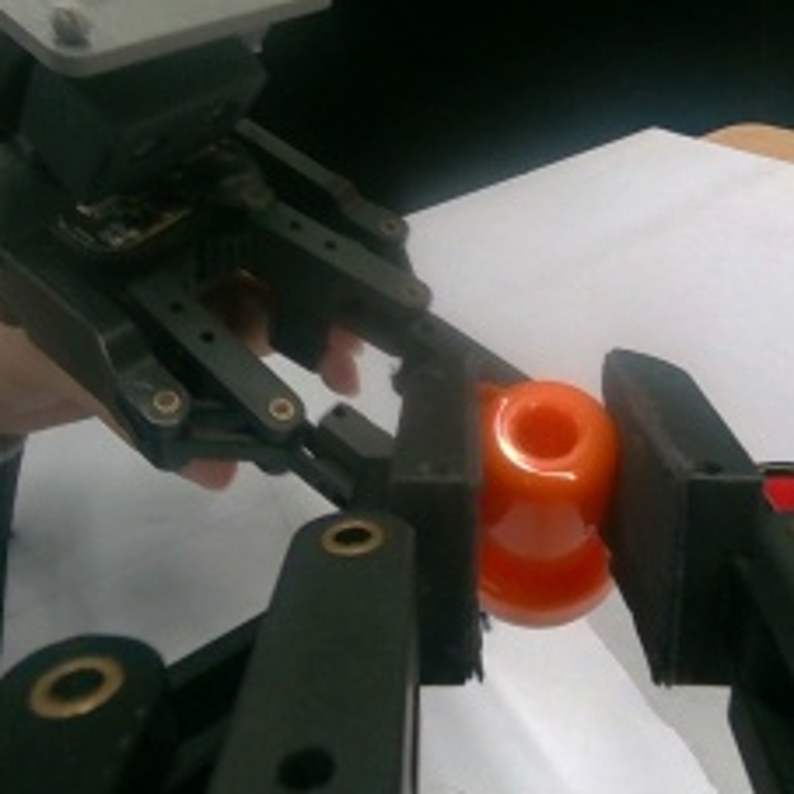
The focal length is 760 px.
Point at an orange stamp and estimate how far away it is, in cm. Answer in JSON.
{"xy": [540, 501], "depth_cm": 9.2}
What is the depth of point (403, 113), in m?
0.756
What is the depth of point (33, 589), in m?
0.293
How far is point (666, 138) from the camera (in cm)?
59.2
